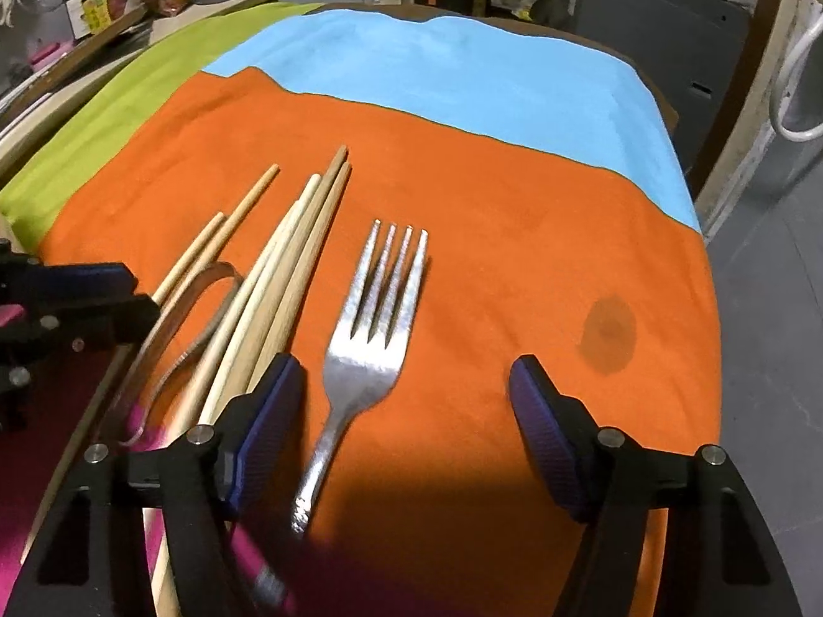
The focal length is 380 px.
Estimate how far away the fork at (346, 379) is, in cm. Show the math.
Actual span ≈ 2.2 cm
Edges: (322, 372), (389, 392)
Apparent span = √((389 − 322)² + (392 − 372)²) = 70 px
Depth = focal length × actual span / apparent span = 380 × 2.2 / 70 = 11.9 cm
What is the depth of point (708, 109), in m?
0.737
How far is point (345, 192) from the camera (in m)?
0.166
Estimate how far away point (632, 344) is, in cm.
11.9
